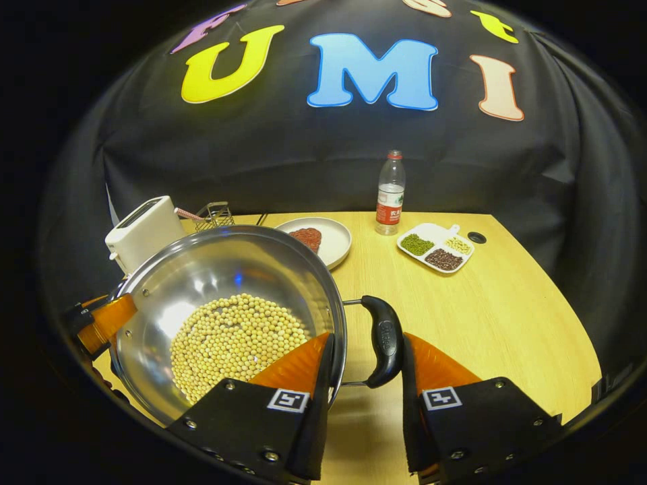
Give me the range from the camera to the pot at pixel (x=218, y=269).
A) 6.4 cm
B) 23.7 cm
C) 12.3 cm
B)
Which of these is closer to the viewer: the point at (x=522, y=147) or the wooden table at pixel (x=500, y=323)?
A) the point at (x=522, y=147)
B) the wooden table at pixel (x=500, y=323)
B)
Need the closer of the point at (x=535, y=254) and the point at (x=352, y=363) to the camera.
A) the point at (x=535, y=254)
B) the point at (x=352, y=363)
B)
